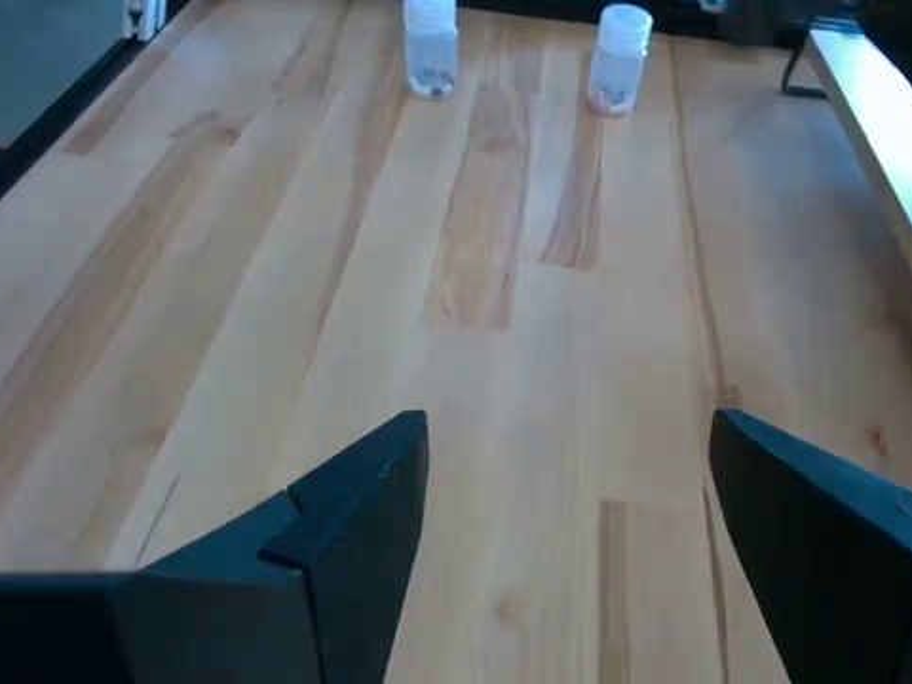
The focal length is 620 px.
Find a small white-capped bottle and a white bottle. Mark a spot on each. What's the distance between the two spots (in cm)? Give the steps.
Small white-capped bottle: at (430, 29), depth ≈ 38.2 cm
White bottle: at (608, 69), depth ≈ 40.2 cm
Offset across the image ≈ 11.4 cm
Depth offset = 40.2 - 38.2 = 2.0 cm
Distance = sqrt(offset across the image^2 + depth offset^2) = sqrt(11.4^2 + 2.0^2) = 11.6 cm
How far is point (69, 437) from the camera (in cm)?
24.4
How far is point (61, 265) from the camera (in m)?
0.298
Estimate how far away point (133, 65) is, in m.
0.408
